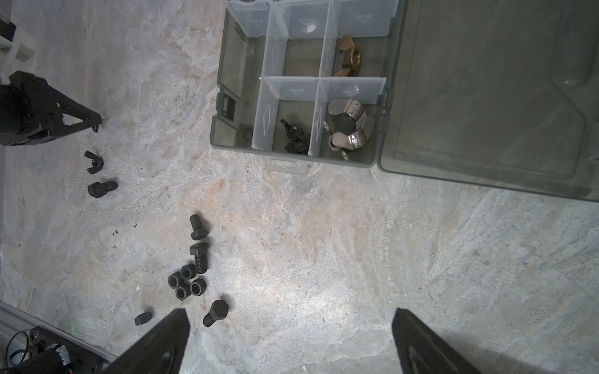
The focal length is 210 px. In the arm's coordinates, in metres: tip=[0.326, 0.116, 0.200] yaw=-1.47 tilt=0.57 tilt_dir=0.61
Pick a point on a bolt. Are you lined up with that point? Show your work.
Bolt: at (219, 309)
Going straight down, the gripper lands at: (329, 244)
Gap right in the image ≈ -0.158 m
Gap up in the image ≈ -0.093 m
Image right, in the arm's axes = (cos(yaw), sin(yaw)) = (cos(-1.47), sin(-1.47)) = (0.101, -0.995)
Image up, in the arm's axes = (-sin(yaw), cos(yaw)) = (0.995, 0.101)
Move = gap right * image right + gap up * image up = -0.158 * (0.101, -0.995) + (-0.093) * (0.995, 0.101) = (-0.108, 0.148) m
New position = tip + move = (0.326, 0.116) + (-0.108, 0.148) = (0.218, 0.264) m
Distance to move = sqrt((-0.108)^2 + 0.148^2) = 0.183 m
Lined up (within 0.02 m)? 0.183 >= 0.02, so no
